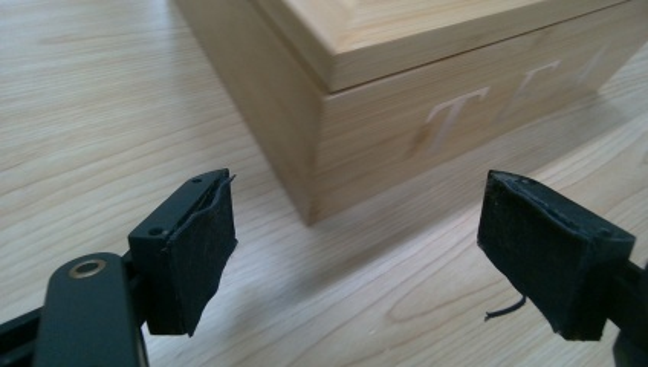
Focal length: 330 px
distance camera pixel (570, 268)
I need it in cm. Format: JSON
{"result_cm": 6.6}
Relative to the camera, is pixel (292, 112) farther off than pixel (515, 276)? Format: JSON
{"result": true}
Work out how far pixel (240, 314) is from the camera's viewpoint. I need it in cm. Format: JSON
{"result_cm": 12.6}
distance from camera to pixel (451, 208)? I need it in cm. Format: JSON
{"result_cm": 16.2}
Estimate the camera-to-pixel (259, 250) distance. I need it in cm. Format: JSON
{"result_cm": 14.0}
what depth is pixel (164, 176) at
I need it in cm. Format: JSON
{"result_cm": 15.5}
